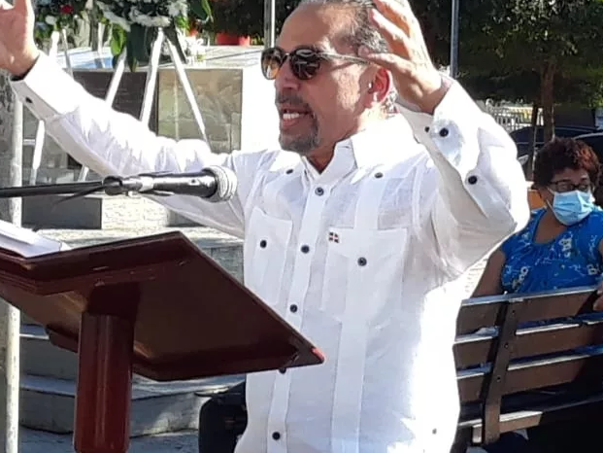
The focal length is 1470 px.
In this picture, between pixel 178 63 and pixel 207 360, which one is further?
pixel 178 63

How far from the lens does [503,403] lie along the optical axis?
588 centimetres

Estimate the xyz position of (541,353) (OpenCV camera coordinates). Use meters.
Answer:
(0.94, 0.50, 5.85)

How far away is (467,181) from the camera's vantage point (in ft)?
8.06

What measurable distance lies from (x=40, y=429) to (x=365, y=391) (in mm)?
4905

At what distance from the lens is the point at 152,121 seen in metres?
11.1

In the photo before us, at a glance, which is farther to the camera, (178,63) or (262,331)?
(178,63)

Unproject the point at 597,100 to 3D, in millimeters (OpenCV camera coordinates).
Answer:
(7998, -3405, 40268)

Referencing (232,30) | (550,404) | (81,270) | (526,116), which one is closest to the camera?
(81,270)

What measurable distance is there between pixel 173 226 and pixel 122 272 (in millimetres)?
7920

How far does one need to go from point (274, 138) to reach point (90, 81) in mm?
1536

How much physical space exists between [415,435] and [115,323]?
708mm

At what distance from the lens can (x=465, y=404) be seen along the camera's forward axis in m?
5.46

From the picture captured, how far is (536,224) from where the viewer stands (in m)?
6.69

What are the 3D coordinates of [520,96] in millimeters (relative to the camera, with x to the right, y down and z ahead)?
(5713, -3383, 38710)

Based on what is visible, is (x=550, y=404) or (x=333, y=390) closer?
(x=333, y=390)

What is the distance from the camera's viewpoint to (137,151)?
10.1ft

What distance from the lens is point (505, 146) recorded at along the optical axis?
2499mm

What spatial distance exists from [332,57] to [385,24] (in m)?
0.39

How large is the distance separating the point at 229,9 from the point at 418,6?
3684 millimetres

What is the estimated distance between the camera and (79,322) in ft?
7.97

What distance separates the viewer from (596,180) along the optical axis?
22.1ft

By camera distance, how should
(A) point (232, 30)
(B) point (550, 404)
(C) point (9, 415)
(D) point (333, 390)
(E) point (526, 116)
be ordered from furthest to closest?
1. (E) point (526, 116)
2. (A) point (232, 30)
3. (B) point (550, 404)
4. (C) point (9, 415)
5. (D) point (333, 390)
